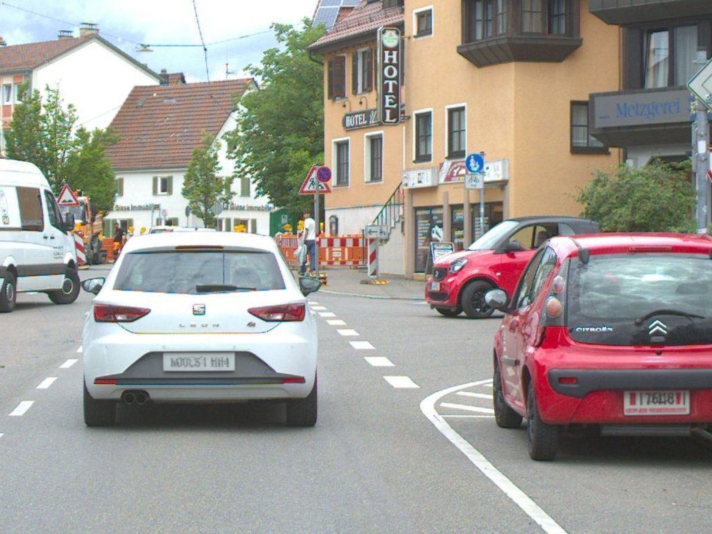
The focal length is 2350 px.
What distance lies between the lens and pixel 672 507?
13.3 meters

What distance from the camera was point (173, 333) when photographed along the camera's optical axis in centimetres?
1635

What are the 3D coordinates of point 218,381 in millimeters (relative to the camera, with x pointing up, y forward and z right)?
(-784, 16307, -951)

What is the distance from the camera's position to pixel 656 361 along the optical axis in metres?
15.0

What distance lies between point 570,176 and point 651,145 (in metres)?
6.66

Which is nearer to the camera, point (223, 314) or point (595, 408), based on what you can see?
point (595, 408)

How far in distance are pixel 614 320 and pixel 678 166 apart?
1288 inches

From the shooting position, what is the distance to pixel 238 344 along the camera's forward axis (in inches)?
642

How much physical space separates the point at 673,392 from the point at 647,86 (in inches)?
1746

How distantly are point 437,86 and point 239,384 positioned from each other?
154 feet

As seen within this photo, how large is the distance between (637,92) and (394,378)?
28919mm

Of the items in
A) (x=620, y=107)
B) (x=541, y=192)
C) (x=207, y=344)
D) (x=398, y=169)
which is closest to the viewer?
(x=207, y=344)

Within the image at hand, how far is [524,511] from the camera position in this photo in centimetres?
1279

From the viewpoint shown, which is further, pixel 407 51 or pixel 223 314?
pixel 407 51

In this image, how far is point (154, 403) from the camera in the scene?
16516mm

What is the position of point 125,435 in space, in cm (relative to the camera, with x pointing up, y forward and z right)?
(-120, 1688, -166)

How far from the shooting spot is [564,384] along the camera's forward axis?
49.4ft

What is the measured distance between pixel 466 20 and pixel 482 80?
6.12ft

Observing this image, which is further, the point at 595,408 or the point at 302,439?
the point at 302,439

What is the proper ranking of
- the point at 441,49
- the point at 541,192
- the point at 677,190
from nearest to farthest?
the point at 677,190, the point at 541,192, the point at 441,49

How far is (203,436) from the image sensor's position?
1673 cm

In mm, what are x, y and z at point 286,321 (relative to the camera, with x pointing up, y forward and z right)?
(-380, 16433, -486)

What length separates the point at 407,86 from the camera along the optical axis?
6284 centimetres
